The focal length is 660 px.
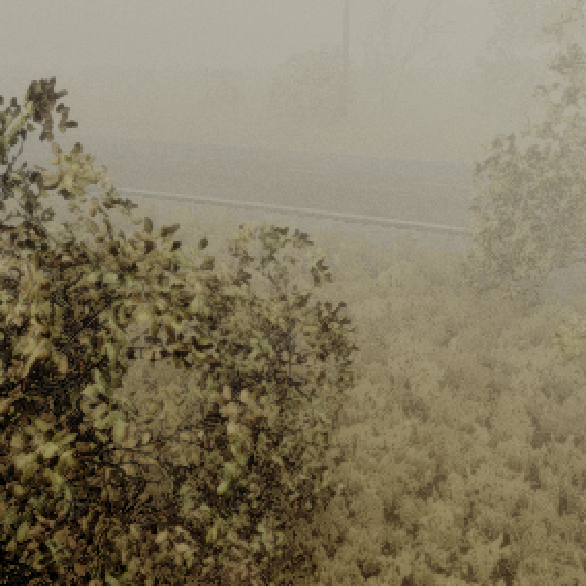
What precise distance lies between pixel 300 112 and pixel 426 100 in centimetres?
977

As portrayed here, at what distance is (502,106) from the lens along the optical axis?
33785 mm

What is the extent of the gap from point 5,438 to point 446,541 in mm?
5704

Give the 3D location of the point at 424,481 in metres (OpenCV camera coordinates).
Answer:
(1.79, 2.52, 10.02)

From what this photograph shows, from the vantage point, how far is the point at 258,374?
781cm

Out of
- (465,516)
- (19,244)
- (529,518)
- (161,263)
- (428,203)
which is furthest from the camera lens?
(428,203)

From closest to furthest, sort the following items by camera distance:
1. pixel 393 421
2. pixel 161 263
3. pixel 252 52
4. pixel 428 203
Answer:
pixel 161 263 → pixel 393 421 → pixel 428 203 → pixel 252 52

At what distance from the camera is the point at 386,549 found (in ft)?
29.3

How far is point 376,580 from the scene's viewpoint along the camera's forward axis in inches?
321

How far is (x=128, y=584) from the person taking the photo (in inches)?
243

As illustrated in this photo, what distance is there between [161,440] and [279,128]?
28021mm

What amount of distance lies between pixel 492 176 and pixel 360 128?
696 inches

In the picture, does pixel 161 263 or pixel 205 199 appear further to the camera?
pixel 205 199

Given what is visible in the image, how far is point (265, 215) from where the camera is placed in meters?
19.7

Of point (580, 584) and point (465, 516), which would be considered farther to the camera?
point (465, 516)

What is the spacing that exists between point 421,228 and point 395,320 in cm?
552

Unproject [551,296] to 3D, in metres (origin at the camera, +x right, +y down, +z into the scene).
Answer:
(5.57, -0.08, 15.03)

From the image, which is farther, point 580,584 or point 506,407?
point 506,407

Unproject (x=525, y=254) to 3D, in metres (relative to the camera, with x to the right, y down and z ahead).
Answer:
(4.57, -0.87, 13.56)

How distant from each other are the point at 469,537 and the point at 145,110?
30.7 m

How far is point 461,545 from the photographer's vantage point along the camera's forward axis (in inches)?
358

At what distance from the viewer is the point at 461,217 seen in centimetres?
1895

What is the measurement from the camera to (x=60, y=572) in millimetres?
5284
